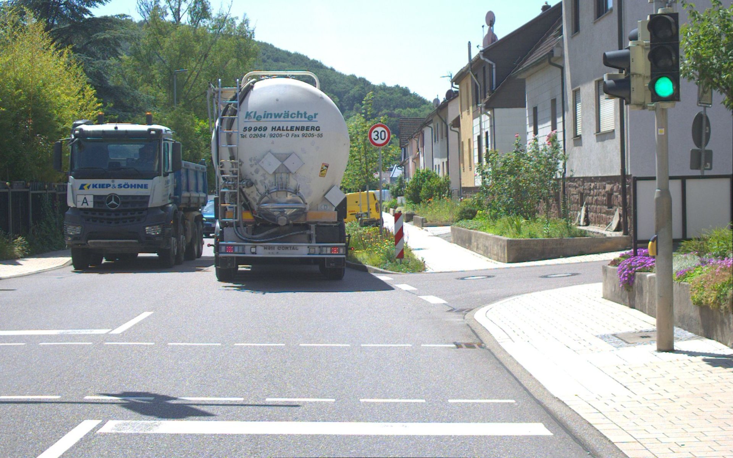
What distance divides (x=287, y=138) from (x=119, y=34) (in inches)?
1944

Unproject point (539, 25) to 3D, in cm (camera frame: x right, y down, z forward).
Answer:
(734, -827, 5472)

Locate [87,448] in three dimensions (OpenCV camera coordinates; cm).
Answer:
(-170, 138, 808)

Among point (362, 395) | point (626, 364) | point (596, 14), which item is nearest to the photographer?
point (362, 395)

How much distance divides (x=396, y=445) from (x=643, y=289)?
27.8 feet

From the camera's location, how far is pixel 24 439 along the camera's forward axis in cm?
849

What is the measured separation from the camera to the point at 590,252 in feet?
92.9

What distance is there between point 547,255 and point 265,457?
20.9m

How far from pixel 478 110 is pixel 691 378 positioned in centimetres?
5577

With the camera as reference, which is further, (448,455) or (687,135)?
(687,135)

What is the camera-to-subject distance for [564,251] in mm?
28320

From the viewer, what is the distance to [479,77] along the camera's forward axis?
213 feet

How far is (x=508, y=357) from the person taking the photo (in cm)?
1319

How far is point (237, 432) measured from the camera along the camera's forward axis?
28.9 feet

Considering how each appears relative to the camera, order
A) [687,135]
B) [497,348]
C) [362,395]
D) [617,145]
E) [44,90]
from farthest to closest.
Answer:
[44,90] > [617,145] > [687,135] > [497,348] > [362,395]

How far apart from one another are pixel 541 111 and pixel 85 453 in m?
37.2

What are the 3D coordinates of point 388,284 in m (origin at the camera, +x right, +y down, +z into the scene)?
(0.45, 1.09, 23.93)

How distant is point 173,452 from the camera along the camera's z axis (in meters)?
8.15

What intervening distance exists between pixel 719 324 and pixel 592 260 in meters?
14.5

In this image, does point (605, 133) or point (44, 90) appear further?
point (44, 90)

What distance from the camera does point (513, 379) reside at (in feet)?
38.0

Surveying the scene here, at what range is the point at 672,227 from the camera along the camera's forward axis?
17.7 m

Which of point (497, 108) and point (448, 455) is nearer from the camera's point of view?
point (448, 455)
